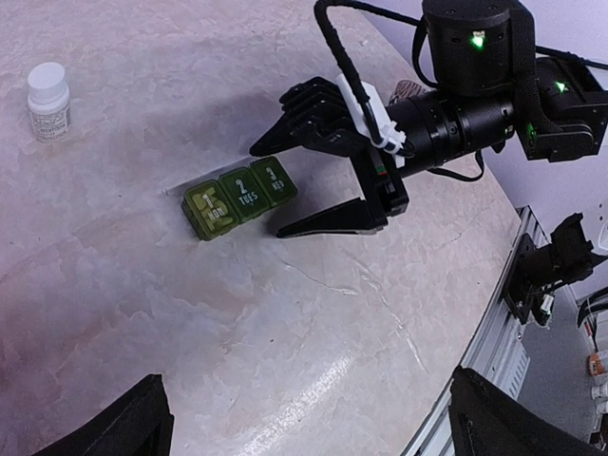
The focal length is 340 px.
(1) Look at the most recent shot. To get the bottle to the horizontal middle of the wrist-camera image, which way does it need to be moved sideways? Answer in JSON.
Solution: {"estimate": "right"}
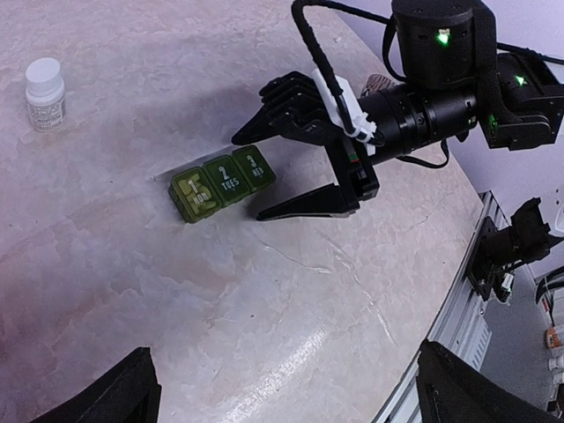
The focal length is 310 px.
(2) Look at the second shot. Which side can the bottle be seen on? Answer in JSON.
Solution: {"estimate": "left"}
